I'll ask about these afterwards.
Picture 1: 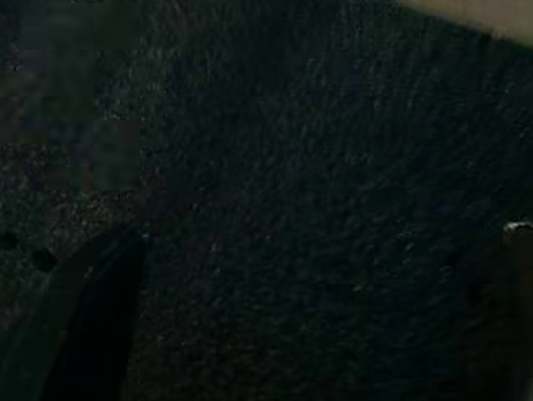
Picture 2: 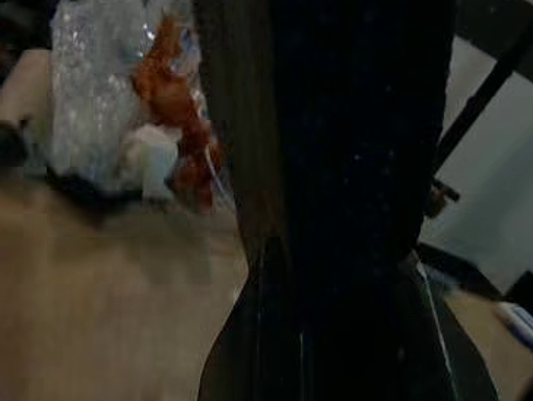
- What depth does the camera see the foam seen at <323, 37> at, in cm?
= 5.7
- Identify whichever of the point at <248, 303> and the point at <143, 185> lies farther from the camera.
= point at <143, 185>
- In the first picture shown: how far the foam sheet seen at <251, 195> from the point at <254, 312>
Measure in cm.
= 2.7
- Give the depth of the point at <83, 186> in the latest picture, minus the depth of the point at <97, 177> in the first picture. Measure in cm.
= 23.5
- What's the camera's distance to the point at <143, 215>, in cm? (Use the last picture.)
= 41.6
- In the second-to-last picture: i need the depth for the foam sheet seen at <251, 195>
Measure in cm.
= 14.2
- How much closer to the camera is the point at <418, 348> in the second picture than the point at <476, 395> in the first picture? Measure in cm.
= 5.0
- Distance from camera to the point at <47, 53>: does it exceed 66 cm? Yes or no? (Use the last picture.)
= no
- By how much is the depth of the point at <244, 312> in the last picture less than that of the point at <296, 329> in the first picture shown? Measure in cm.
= 5.4
